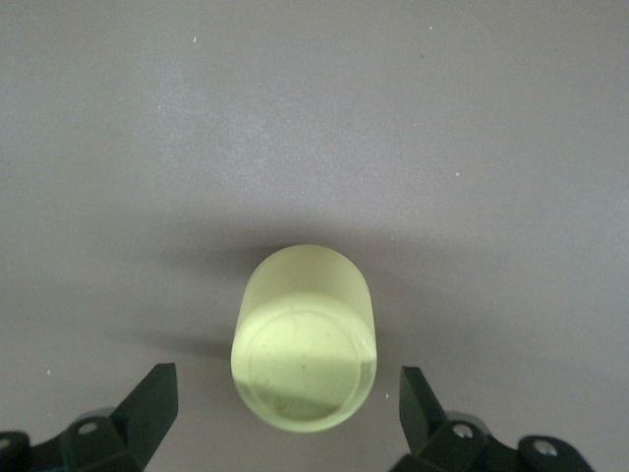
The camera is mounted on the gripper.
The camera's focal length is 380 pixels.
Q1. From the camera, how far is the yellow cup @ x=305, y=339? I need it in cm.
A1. The distance from the camera to the yellow cup @ x=305, y=339 is 14.0 cm.

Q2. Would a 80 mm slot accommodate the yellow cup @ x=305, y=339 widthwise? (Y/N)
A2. Y.

